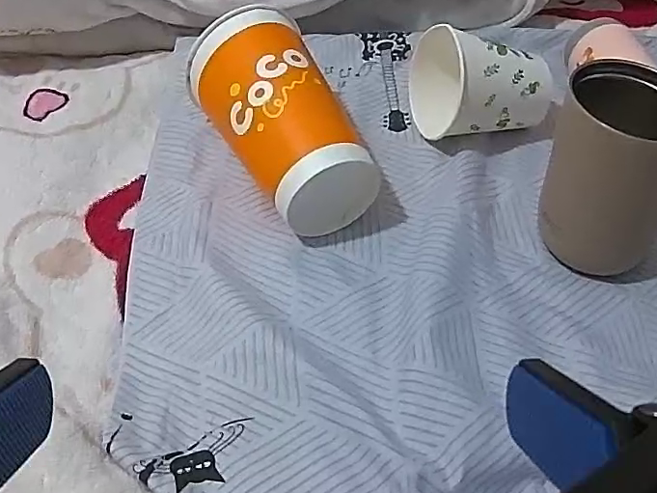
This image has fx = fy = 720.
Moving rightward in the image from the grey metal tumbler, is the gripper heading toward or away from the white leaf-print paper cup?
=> away from
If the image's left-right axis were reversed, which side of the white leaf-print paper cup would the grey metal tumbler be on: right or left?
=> left
